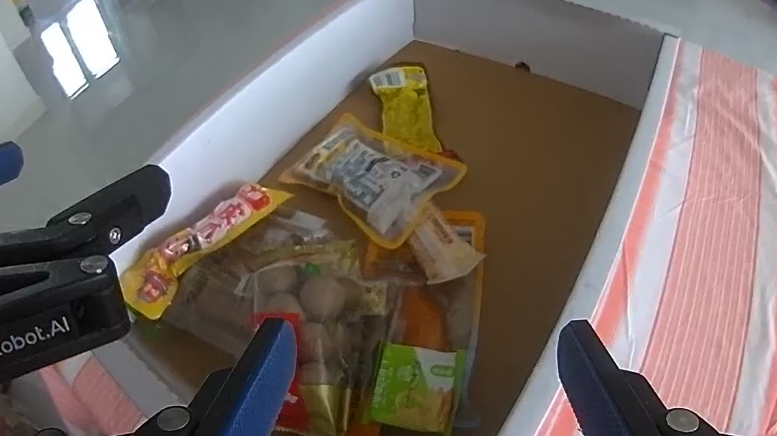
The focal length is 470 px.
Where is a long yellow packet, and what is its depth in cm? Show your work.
Pixel: (406, 102)
Edge pixels: (381, 117), (431, 106)
Size in pixels = √((431 - 381)² + (117 - 106)²) = 51 px
Actual size ≈ 4.9 cm
Distance from the camera = focal length · actual size / size in pixels = 470 · 4.9 / 51 = 45.2 cm
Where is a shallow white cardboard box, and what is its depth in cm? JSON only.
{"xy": [278, 83], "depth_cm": 37.6}
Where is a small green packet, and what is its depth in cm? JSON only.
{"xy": [417, 385], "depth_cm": 25.5}
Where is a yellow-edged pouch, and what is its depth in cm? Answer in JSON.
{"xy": [376, 181], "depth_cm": 36.1}
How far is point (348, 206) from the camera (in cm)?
35.7
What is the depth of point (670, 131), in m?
0.427
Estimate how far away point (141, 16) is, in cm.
201.5
